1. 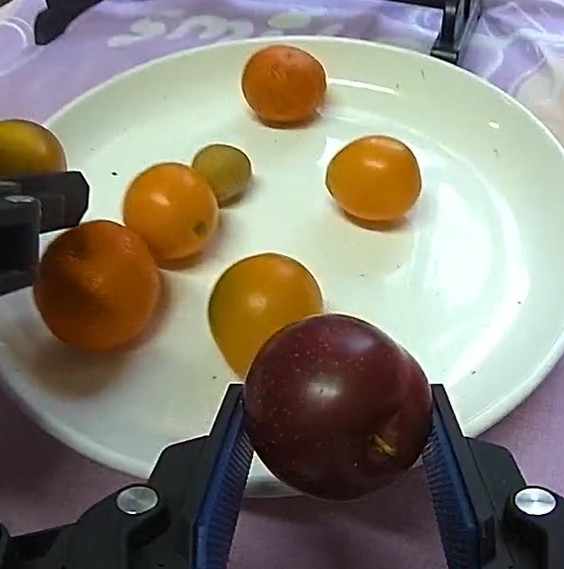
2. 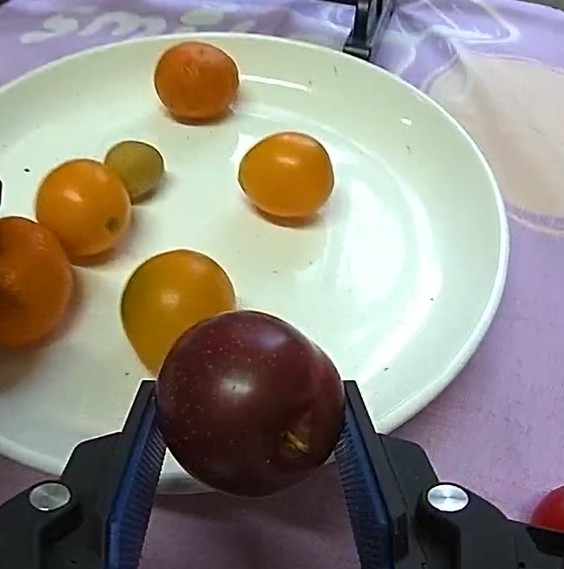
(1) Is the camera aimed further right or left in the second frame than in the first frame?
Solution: Right.
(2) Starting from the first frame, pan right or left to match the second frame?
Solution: Right.
